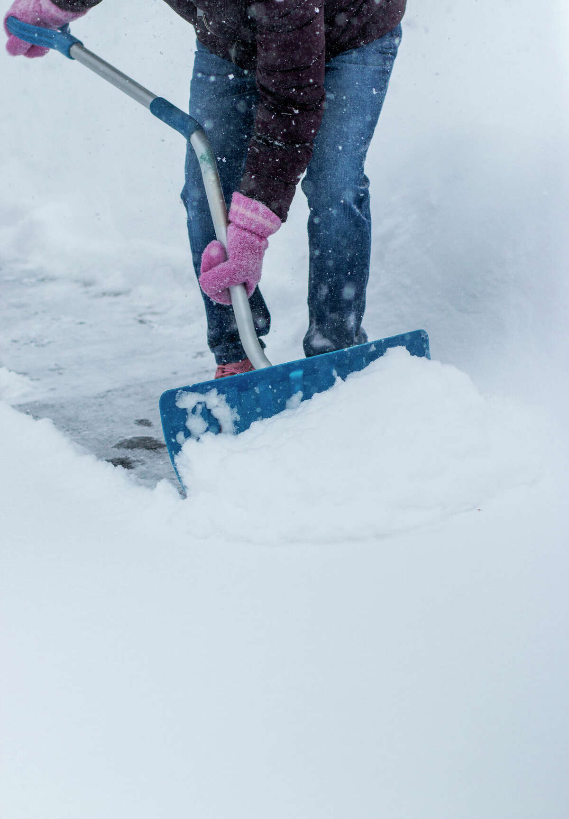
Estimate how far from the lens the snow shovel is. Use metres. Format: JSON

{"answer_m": 2.27}

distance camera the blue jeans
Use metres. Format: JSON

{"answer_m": 2.46}

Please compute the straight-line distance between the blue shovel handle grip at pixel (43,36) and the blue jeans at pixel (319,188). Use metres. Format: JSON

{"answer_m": 0.79}

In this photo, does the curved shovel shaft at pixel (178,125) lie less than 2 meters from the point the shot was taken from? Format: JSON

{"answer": false}

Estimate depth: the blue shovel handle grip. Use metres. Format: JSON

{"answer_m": 2.64}

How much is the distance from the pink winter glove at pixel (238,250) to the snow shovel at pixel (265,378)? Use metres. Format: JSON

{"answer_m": 0.27}

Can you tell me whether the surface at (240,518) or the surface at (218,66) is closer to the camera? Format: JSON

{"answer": "surface at (240,518)"}

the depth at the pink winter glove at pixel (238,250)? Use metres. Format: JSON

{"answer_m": 2.29}

